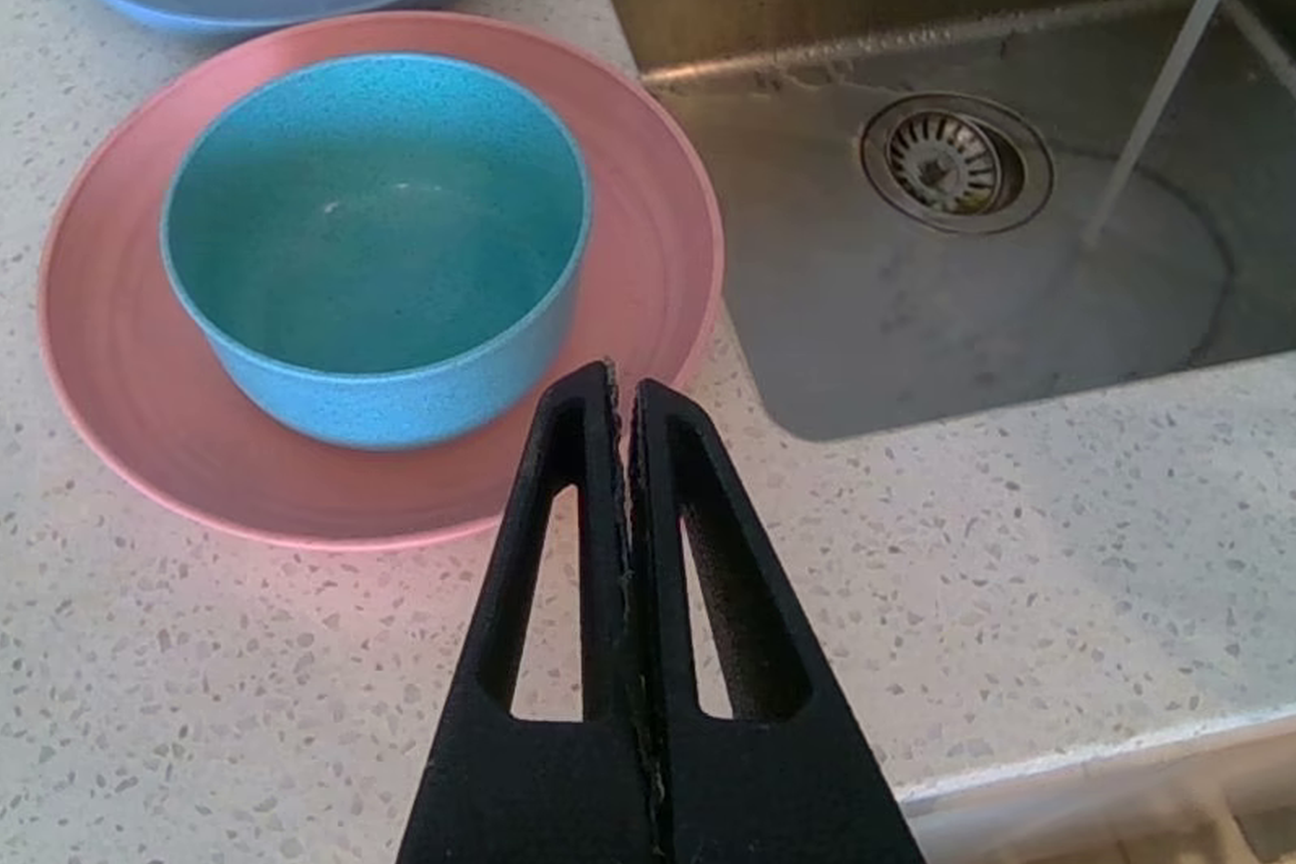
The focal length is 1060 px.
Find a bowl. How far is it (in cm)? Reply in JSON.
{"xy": [380, 195], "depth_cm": 31.8}
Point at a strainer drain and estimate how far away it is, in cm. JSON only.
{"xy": [950, 155], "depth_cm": 64.5}
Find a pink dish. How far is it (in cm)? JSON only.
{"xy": [293, 491], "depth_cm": 27.0}
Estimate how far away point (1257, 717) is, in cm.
26.3
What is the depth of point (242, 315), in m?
0.286
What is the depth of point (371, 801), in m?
0.245
